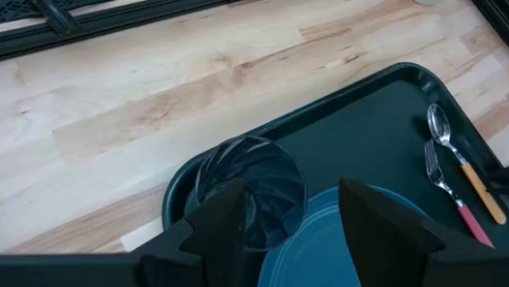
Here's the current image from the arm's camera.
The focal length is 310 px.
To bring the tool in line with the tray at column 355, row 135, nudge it right.
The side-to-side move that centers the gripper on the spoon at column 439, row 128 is 25.7 cm right.
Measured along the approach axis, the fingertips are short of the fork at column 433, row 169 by 30.5 cm.
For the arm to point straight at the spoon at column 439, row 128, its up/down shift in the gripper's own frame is 9.4 cm down.
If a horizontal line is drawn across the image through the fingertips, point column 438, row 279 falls below it.
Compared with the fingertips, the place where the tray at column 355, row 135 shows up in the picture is higher.
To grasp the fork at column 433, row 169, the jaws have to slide right.
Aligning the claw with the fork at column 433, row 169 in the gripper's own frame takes 23.0 cm right and 13.8 cm down.
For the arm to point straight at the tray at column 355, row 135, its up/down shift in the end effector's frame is 8.9 cm down.
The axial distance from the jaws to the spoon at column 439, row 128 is 35.4 cm.
